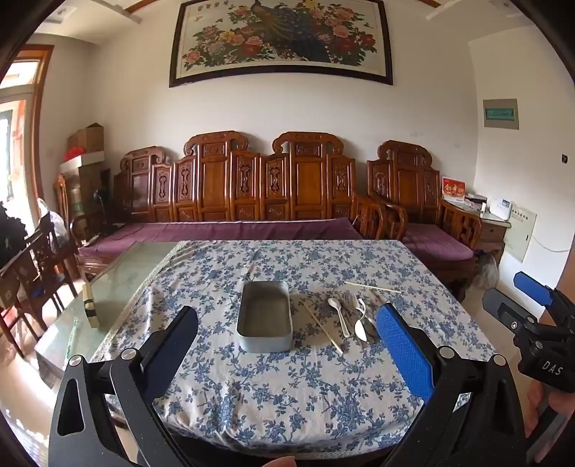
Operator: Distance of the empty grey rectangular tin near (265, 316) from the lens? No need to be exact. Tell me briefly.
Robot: I'd estimate 55 centimetres.
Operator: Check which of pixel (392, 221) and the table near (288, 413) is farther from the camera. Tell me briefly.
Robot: The more distant is pixel (392, 221).
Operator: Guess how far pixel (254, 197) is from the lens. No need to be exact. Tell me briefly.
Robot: The depth is 157 centimetres.
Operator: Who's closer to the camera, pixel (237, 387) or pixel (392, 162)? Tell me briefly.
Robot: Pixel (237, 387) is the nearer one.
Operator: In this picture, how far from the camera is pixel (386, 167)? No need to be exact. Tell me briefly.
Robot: Its depth is about 152 centimetres.
